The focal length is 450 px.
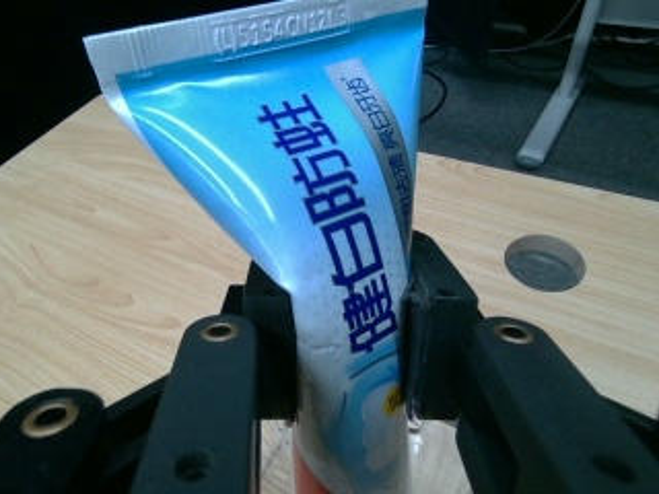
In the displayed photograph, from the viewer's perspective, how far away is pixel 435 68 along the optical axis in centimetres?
164.5

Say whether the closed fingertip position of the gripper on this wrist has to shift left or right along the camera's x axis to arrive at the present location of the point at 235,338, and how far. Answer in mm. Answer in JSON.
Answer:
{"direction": "left", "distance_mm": 18}

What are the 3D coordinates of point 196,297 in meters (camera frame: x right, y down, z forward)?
(-0.099, 0.037, 0.325)

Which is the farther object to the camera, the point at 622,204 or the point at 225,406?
the point at 622,204

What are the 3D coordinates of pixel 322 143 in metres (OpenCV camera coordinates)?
(-0.001, -0.019, 0.080)

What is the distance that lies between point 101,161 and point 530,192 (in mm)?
409

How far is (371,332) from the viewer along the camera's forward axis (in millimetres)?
83

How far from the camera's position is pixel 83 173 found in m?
0.45

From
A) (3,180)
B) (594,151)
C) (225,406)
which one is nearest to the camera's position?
(225,406)

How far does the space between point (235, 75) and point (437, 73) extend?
5.598 feet

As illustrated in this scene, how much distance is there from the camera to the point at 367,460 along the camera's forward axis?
0.09 m

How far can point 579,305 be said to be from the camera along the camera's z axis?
0.942 feet

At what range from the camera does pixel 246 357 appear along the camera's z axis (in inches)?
2.69

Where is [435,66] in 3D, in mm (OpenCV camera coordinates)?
(385, -660, 1659)

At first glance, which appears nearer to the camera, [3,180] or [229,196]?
[229,196]

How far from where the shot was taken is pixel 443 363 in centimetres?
8.2

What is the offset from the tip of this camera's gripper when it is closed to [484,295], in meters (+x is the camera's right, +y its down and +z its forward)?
(0.099, 0.023, 0.186)

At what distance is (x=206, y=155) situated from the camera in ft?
0.25

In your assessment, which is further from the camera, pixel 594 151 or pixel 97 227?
pixel 594 151

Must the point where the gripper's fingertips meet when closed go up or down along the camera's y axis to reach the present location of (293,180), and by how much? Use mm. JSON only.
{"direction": "up", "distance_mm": 20}

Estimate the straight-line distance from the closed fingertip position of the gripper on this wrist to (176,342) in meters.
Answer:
0.23

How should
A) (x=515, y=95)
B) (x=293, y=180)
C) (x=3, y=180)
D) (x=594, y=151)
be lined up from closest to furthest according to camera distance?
(x=293, y=180) < (x=3, y=180) < (x=594, y=151) < (x=515, y=95)

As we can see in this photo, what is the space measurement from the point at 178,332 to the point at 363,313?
0.26 metres

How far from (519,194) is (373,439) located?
0.31 meters

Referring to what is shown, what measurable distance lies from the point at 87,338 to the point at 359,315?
297mm

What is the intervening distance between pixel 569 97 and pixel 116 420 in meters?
1.60

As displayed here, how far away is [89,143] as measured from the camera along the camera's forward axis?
1.580ft
